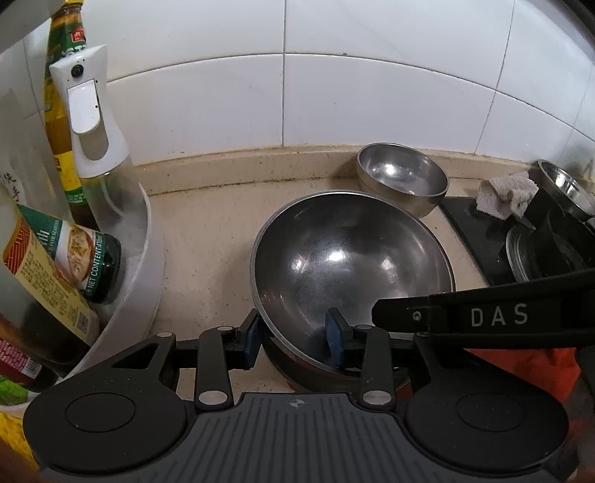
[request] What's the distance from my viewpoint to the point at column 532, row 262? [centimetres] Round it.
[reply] 26 centimetres.
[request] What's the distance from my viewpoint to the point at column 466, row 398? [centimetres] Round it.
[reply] 5 centimetres.
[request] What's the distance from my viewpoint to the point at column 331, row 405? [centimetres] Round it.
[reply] 6 centimetres.
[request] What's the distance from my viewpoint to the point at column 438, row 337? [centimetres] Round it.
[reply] 9 centimetres.
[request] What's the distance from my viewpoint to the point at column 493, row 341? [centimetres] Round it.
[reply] 7 centimetres.
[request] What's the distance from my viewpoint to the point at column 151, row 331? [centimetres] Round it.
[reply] 21 centimetres.
